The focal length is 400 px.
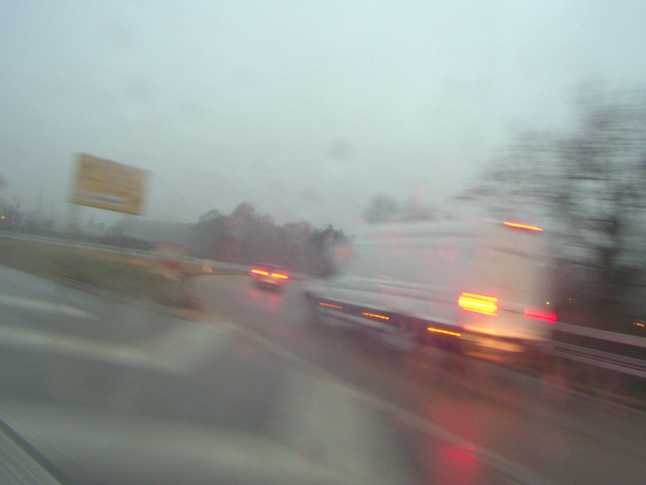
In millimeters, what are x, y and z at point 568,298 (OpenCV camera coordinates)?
(8194, 1806, 12744)

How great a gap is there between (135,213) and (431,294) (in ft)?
42.8

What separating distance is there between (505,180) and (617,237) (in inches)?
208

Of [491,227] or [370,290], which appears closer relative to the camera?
[491,227]

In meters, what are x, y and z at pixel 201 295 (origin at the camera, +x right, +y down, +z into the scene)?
(-2.95, 1.25, 9.96)

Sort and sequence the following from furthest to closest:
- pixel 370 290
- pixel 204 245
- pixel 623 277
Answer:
1. pixel 623 277
2. pixel 204 245
3. pixel 370 290

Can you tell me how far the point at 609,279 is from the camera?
14969 mm

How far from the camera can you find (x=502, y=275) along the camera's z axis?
622 centimetres

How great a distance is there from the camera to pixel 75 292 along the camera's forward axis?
9.43m

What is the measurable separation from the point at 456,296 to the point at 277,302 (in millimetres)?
16624

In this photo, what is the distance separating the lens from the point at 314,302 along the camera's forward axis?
34.5ft

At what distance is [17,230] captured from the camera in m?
15.8

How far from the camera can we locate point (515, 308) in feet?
20.5

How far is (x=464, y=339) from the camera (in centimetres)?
639

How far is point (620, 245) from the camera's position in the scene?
15.0m

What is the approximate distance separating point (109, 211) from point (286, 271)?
9777 mm

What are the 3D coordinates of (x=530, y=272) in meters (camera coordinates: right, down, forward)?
(3.51, 0.48, 6.49)

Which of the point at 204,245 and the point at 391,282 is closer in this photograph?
the point at 391,282

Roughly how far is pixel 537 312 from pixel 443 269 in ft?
5.63

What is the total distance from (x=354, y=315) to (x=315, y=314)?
1918 millimetres

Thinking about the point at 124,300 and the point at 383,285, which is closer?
the point at 383,285

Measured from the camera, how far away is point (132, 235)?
31.0 feet

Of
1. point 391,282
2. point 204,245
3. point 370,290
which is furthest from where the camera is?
point 204,245
